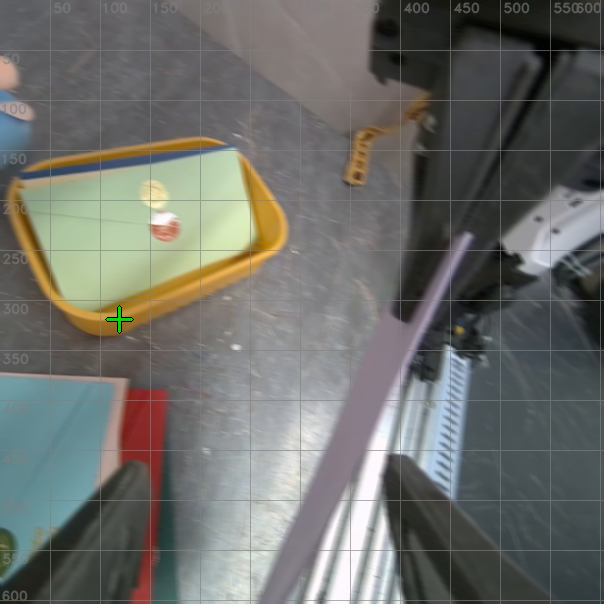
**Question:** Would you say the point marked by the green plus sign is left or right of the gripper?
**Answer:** left

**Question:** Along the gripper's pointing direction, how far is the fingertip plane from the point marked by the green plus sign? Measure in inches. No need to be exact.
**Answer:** around 7 in

